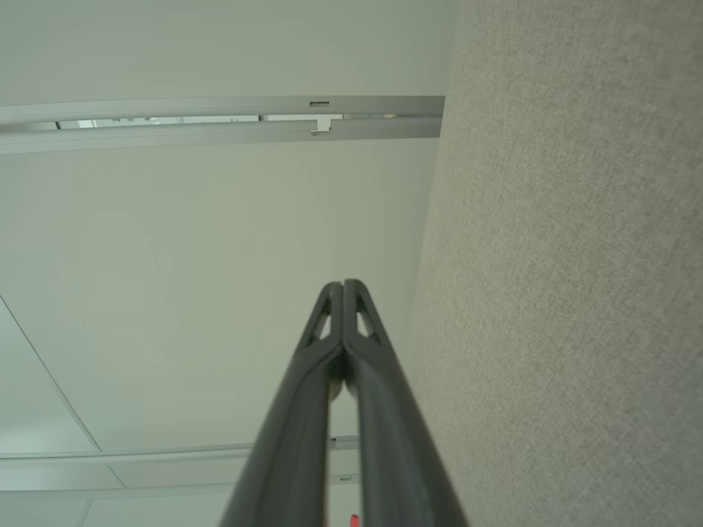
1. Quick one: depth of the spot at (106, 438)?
~1.001 m
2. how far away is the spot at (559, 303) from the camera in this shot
~0.196 m
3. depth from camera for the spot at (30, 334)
~0.787 m
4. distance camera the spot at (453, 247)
~0.337 m
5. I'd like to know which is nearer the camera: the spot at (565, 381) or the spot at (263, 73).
the spot at (565, 381)
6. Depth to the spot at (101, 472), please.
~1.066 m
